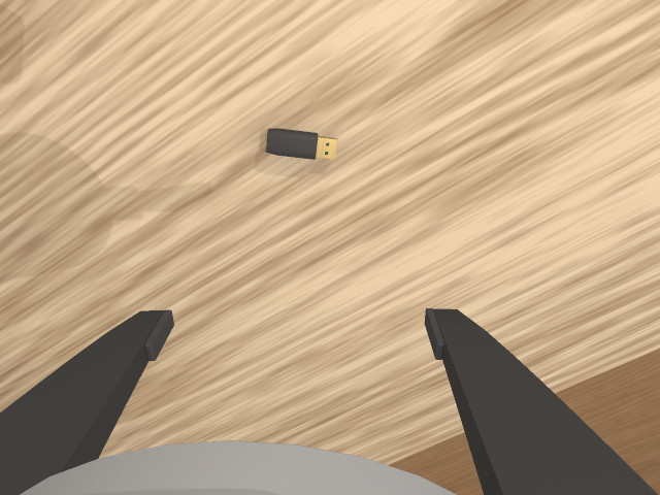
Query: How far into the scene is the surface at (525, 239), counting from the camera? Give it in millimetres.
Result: About 313 millimetres.
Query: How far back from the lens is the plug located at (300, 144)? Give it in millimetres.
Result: About 268 millimetres.
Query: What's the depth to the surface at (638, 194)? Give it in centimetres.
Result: About 29.9 centimetres.
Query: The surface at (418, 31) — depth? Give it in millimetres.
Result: About 251 millimetres.
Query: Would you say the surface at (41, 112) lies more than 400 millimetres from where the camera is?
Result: No.
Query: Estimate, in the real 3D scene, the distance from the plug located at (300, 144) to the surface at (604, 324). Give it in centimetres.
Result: About 26.9 centimetres.
